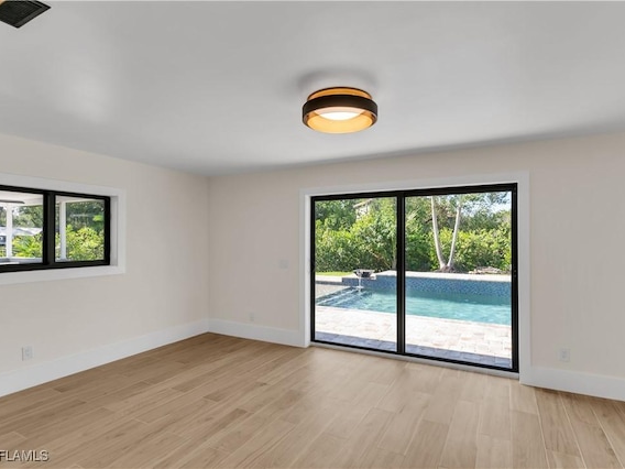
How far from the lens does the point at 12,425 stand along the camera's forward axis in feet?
9.30

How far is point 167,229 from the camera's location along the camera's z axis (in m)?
5.03

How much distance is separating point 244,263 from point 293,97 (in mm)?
3326

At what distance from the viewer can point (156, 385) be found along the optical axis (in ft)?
11.7

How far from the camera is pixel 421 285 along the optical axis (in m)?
4.24

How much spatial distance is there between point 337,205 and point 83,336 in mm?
3324

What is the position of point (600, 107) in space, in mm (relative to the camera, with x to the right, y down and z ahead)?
(2111, -932, 2541)

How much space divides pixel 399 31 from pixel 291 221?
3.47 meters

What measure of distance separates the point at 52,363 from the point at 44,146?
220 centimetres

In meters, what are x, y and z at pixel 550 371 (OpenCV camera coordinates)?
(2.32, 1.34, 3.40)

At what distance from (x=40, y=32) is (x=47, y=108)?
1.23 metres

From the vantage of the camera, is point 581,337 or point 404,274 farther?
point 404,274

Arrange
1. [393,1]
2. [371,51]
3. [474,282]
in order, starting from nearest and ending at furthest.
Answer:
[393,1], [371,51], [474,282]

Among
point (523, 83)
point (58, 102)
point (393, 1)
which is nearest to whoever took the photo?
point (393, 1)

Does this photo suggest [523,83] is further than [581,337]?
No

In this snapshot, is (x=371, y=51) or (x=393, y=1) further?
(x=371, y=51)

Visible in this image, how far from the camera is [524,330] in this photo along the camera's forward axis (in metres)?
3.52

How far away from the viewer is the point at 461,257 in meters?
3.99

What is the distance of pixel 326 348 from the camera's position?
4723 mm

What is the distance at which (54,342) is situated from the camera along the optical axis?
376 centimetres

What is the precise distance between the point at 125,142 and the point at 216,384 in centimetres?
258

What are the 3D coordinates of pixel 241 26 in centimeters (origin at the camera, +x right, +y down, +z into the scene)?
(-32, -94, 162)

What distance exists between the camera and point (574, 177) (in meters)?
3.32
